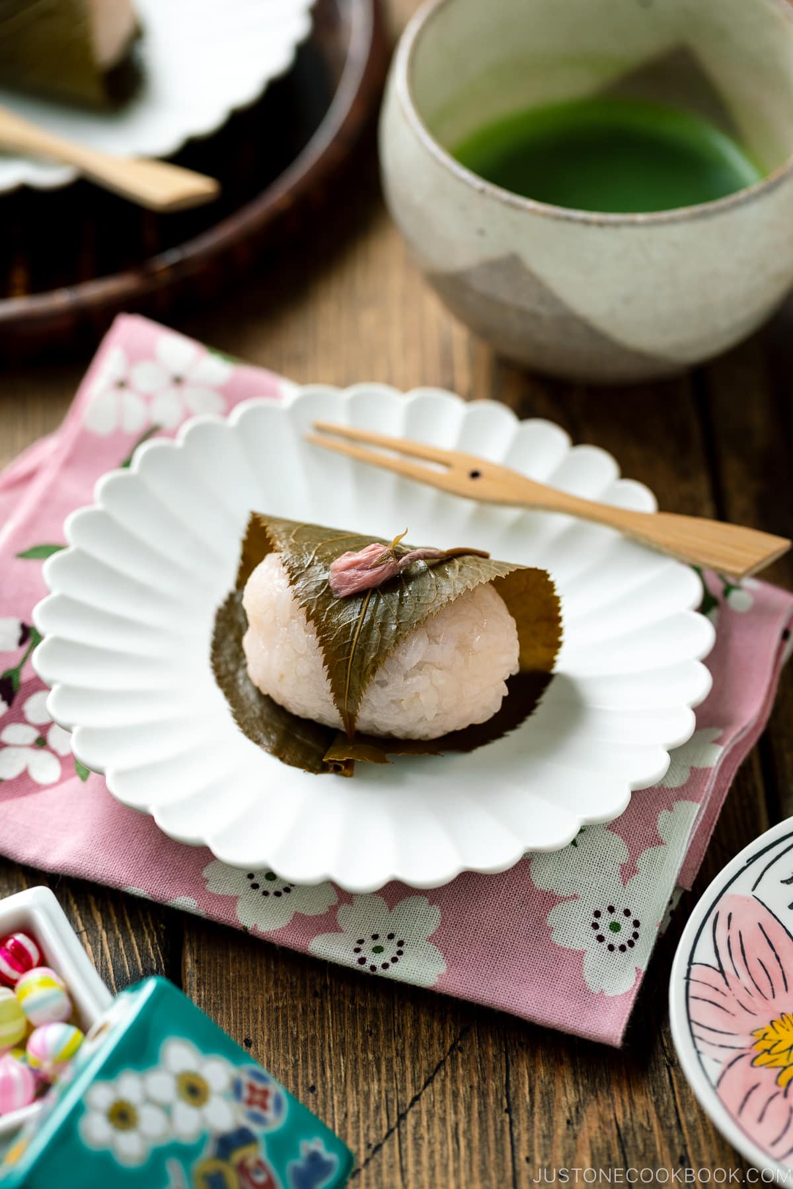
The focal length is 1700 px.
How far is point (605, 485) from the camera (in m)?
0.434
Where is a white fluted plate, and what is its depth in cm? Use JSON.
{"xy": [401, 802], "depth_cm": 37.2}
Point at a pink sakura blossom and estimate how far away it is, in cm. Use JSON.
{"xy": [380, 565], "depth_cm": 38.2}
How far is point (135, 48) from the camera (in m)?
0.552
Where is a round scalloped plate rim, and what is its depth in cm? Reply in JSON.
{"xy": [390, 874], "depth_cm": 35.2}
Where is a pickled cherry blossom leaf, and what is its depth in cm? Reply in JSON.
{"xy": [312, 579], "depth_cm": 38.4}
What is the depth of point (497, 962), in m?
0.370
